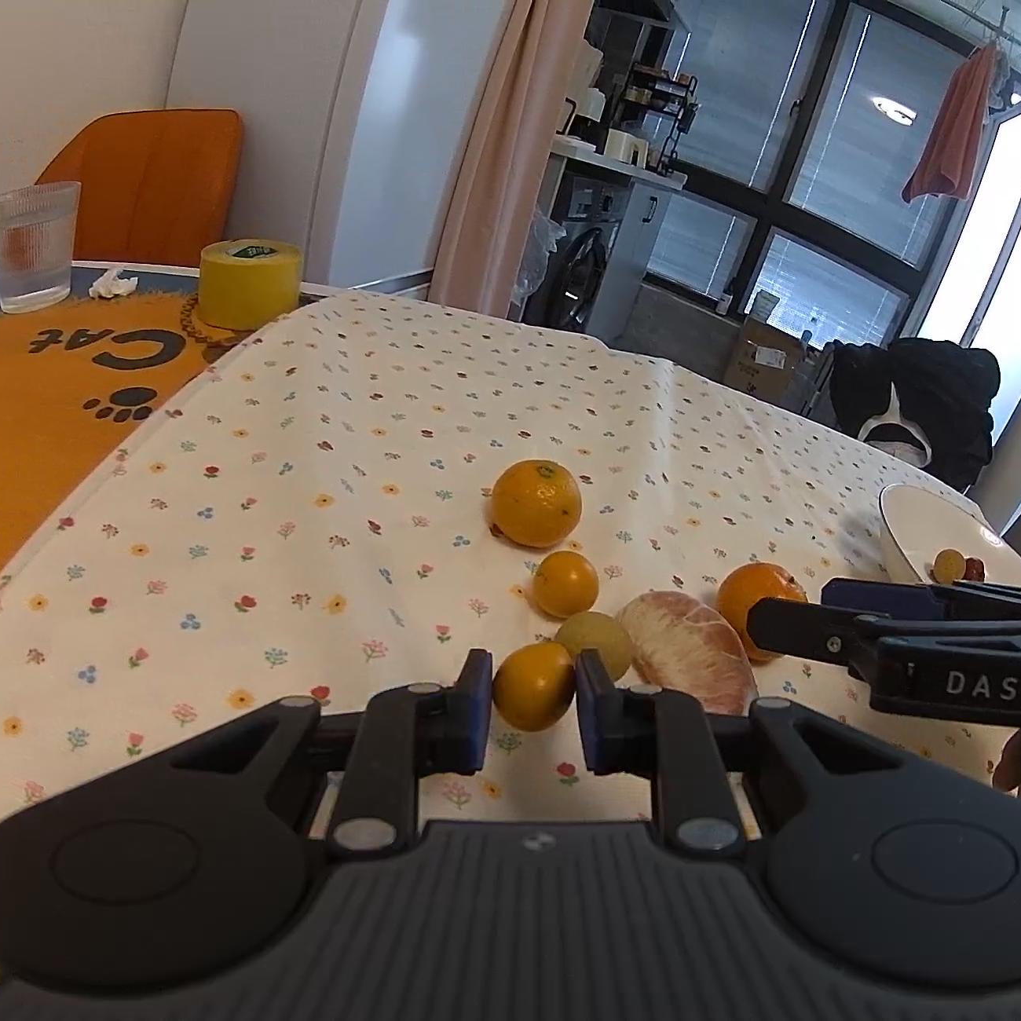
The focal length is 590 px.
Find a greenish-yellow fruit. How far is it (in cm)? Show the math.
Pixel: (588, 629)
Edge pixels: (564, 622), (631, 660)
Size in pixels = √((631 - 564)² + (660 - 622)²) = 77 px
Actual size ≈ 2.7 cm
Depth = focal length · actual size / size in pixels = 590 · 2.7 / 77 = 20.7 cm
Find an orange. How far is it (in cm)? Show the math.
Pixel: (536, 501)
Edge pixels: (491, 503), (580, 503)
Size in pixels = 580 - 491 = 89 px
Actual size ≈ 3.8 cm
Depth = focal length · actual size / size in pixels = 590 · 3.8 / 89 = 25.2 cm
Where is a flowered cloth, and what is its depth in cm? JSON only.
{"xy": [287, 533], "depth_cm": 21.5}
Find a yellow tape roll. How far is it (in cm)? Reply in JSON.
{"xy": [248, 281], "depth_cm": 34.5}
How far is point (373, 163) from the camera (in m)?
0.776
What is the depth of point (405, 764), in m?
0.076
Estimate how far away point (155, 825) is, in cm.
5.2
